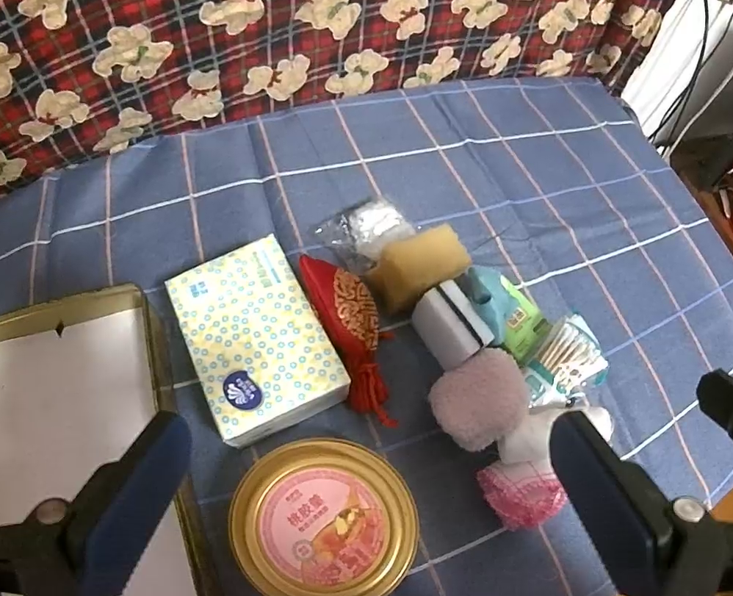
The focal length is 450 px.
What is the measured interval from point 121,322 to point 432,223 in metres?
0.295

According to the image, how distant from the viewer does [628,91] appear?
67.9 cm

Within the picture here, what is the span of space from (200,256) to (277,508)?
0.234m

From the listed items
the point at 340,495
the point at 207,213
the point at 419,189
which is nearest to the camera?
the point at 340,495

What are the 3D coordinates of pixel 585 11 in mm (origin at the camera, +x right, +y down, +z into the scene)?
(298, -387, 463)

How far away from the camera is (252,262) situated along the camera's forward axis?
319 millimetres

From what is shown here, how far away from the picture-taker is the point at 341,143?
18.24 inches

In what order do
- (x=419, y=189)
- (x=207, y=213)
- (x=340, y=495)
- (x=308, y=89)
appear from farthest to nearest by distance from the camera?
(x=308, y=89) → (x=419, y=189) → (x=207, y=213) → (x=340, y=495)

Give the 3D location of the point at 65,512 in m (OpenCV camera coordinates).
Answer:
(-0.058, 0.042, 0.065)

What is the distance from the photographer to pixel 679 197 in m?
0.491

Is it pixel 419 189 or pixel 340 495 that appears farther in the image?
pixel 419 189

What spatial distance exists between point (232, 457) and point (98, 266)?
0.218m

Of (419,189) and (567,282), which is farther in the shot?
(419,189)

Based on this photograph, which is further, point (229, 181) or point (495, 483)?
point (229, 181)

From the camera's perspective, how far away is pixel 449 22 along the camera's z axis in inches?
17.74

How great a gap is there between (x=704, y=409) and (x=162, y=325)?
0.359 meters

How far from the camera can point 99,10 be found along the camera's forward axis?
27.1 cm

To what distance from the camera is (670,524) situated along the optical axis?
0.202ft

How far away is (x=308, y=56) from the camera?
43.4 centimetres

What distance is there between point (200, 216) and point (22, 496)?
30.1 cm

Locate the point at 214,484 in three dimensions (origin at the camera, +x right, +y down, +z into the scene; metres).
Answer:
(-0.110, 0.135, 0.292)

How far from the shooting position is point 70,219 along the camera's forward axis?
0.381 metres

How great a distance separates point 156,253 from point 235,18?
23.2 centimetres
